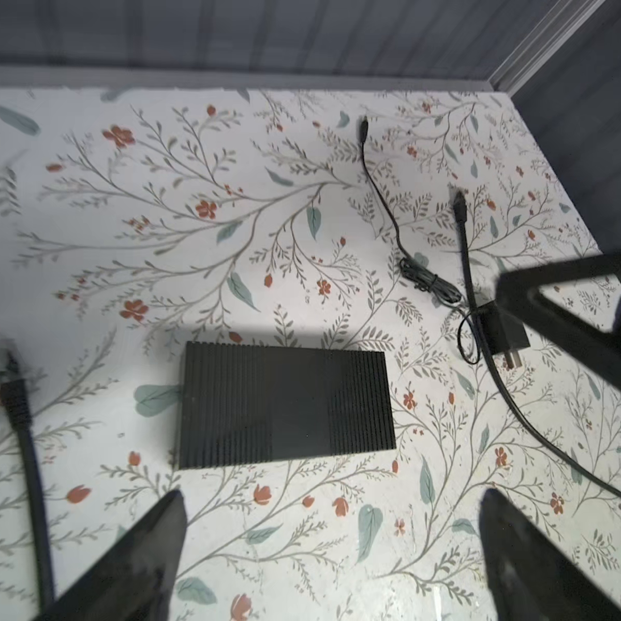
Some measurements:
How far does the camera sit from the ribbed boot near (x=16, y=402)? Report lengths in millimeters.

171 mm

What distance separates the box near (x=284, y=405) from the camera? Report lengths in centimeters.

22 cm

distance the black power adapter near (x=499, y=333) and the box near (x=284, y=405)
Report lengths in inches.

9 in

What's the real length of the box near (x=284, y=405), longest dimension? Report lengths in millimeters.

140 mm

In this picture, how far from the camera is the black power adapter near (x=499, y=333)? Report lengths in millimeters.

346 mm

